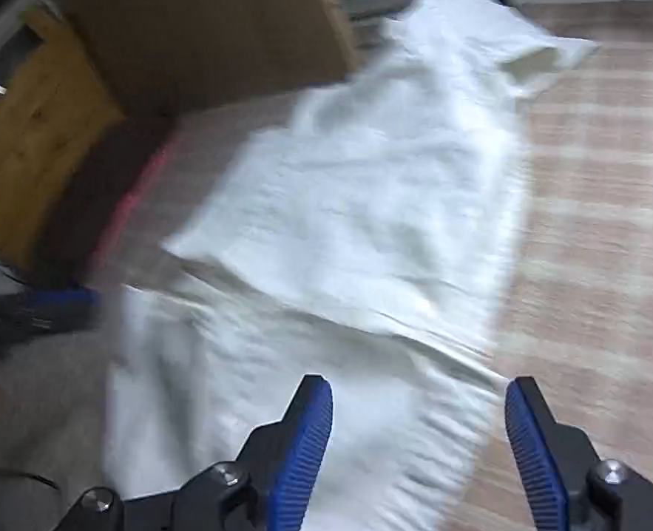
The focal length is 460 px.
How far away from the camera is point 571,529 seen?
0.191 feet

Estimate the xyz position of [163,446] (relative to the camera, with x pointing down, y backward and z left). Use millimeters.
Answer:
(110, -257, 106)

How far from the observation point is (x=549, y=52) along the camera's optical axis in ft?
0.907

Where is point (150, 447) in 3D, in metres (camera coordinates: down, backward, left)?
(0.114, -0.264, 0.118)

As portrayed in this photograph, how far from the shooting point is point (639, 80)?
22.5 centimetres

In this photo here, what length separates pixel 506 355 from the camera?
18.6 cm

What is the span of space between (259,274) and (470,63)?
19.9 cm

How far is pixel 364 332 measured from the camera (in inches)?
8.29

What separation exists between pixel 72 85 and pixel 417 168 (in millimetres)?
736

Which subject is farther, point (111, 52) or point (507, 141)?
point (111, 52)

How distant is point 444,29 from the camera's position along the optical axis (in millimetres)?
296

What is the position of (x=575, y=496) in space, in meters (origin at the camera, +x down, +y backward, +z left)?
(0.041, -0.063, -0.042)

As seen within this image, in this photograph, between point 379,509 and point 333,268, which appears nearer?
point 379,509

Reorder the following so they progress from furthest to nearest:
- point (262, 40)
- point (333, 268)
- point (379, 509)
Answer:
point (262, 40) → point (333, 268) → point (379, 509)

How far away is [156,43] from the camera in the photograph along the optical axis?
53.5 cm

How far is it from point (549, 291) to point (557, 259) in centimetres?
1.8

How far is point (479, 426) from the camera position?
0.176 meters

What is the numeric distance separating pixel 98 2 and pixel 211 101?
262 mm

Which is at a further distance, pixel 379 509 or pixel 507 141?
pixel 507 141

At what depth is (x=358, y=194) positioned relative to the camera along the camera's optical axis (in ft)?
0.876

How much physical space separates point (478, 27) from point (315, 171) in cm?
16.2

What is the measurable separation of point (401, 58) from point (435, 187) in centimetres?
12.8

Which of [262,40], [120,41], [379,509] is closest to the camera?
[379,509]
